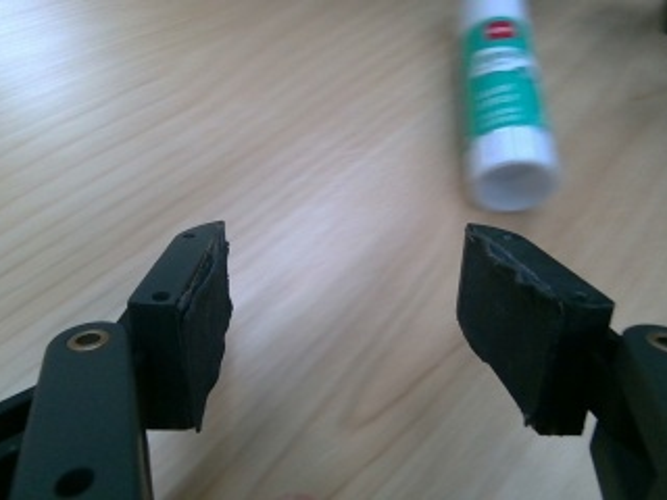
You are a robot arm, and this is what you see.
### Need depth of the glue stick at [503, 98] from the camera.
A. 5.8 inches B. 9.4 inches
A

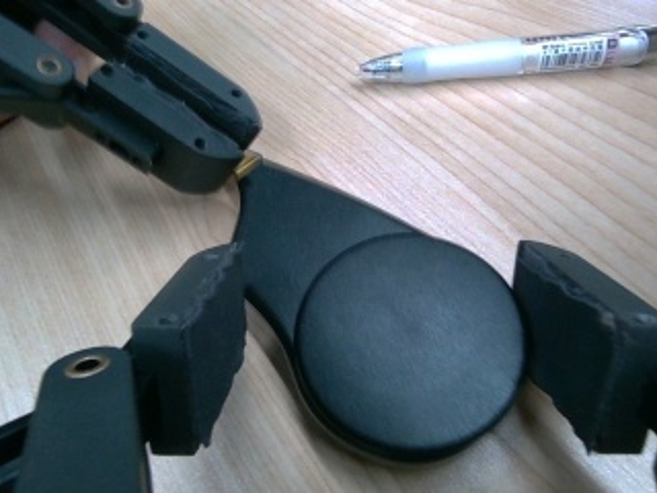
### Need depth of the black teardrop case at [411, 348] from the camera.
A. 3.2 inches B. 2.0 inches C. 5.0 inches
A

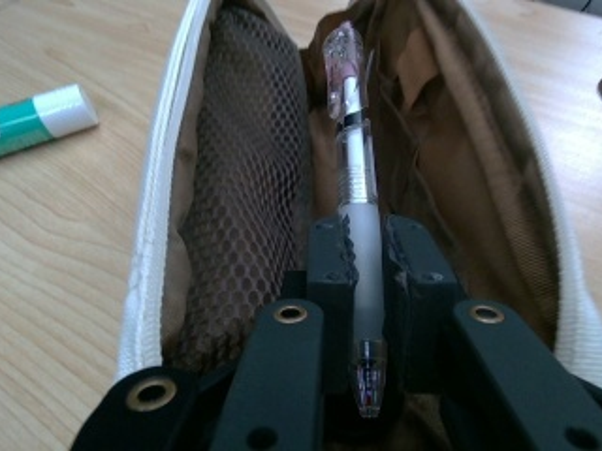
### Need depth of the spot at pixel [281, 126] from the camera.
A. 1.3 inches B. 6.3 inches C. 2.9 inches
B

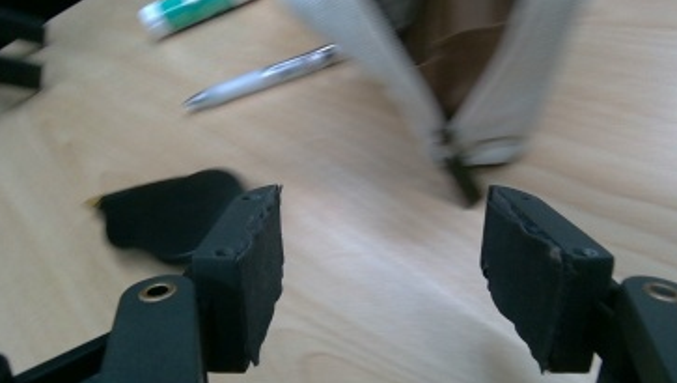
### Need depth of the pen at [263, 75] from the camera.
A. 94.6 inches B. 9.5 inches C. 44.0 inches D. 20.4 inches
B

